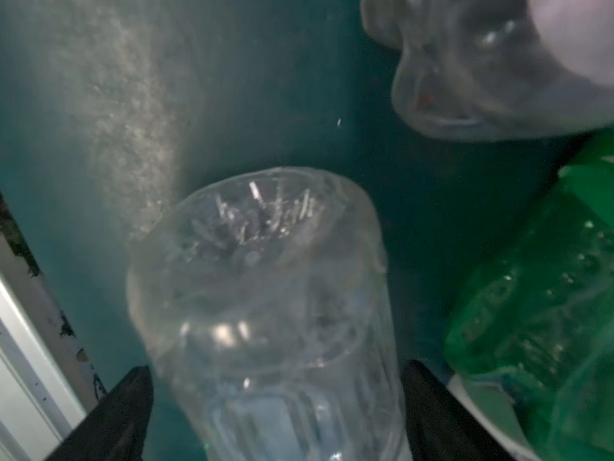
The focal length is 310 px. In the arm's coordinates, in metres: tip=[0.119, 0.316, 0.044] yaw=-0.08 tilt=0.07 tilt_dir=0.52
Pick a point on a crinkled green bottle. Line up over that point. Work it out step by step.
Crinkled green bottle: pixel (590, 307)
Where the gripper would land: (259, 297)
Error right in the image ≈ 0.086 m
Error up in the image ≈ 0.027 m (measured parallel to the ground, though from here the point appears below the landing spot)
Image right, in the arm's axes = (cos(yaw), sin(yaw)) = (cos(-0.08), sin(-0.08)) = (0.997, -0.080)
Image up, in the arm's axes = (-sin(yaw), cos(yaw)) = (0.080, 0.997)
Move = error right × image right + error up × image up = 0.086 × (0.997, -0.080) + 0.027 × (0.080, 0.997) = (0.088, 0.020) m
Target = tip + move = (0.119, 0.316) + (0.088, 0.020) = (0.207, 0.336) m
Distance to move = √(0.088² + 0.020²) = 0.090 m
Lined up before the move (within 0.02 m)? 0.090 ≥ 0.02, so no
